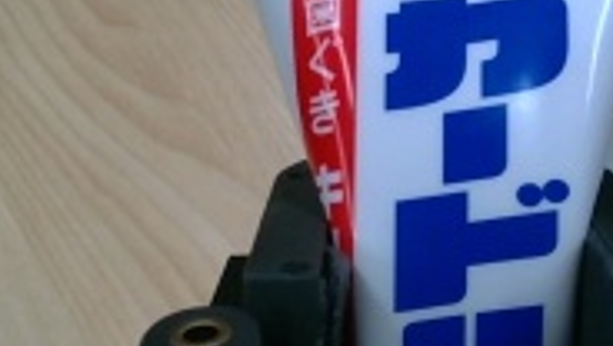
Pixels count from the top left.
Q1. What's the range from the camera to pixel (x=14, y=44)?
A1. Around 0.348 metres.

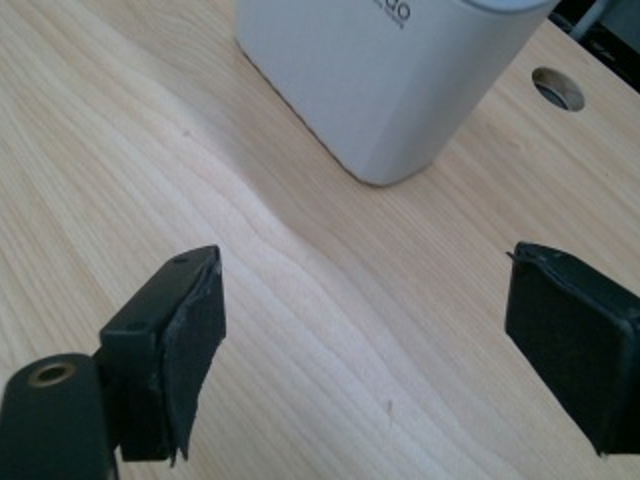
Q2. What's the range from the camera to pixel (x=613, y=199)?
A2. Around 0.295 metres.

